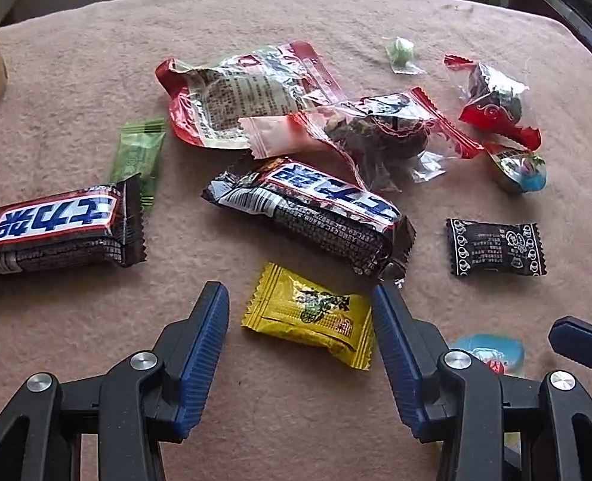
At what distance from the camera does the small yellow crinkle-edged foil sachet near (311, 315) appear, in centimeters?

I'd say 12.8 centimeters.

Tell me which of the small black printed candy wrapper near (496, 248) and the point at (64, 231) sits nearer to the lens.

The point at (64, 231) sits closer.

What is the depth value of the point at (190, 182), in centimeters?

Close to 15.7 centimeters.

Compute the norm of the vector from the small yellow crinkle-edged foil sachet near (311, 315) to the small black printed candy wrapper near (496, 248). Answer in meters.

Roughly 0.090 meters in a straight line.

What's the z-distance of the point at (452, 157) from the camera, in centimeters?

The depth is 18.8 centimeters.

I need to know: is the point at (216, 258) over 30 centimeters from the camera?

no

